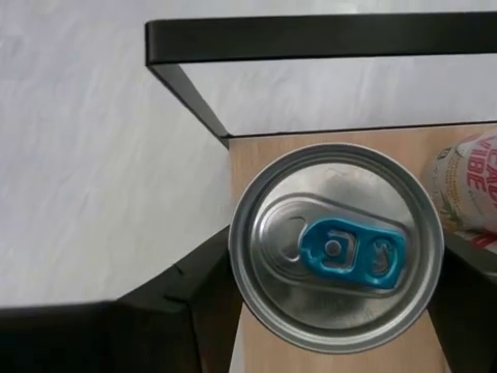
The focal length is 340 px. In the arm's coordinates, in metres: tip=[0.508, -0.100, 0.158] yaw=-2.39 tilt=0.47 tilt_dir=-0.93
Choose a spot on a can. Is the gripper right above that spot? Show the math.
Can: pixel (335, 233)
Spot straight below the gripper: (328, 244)
Gap right in the image ≈ -0.002 m
Gap up in the image ≈ 0.004 m
Image right, in the arm's axes = (cos(yaw), sin(yaw)) = (cos(-2.39), sin(-2.39)) = (-0.731, -0.683)
Image up, in the arm's axes = (-sin(yaw), cos(yaw)) = (0.683, -0.731)
Move = gap right × image right + gap up × image up = -0.002 × (-0.731, -0.683) + 0.004 × (0.683, -0.731) = (0.004, -0.002) m
New position = tip + move = (0.508, -0.100) + (0.004, -0.002) = (0.512, -0.102) m
Distance to move = √(0.004² + (-0.002)²) = 0.004 m
Lined up (within 0.02 m)? 0.004 < 0.02, so yes
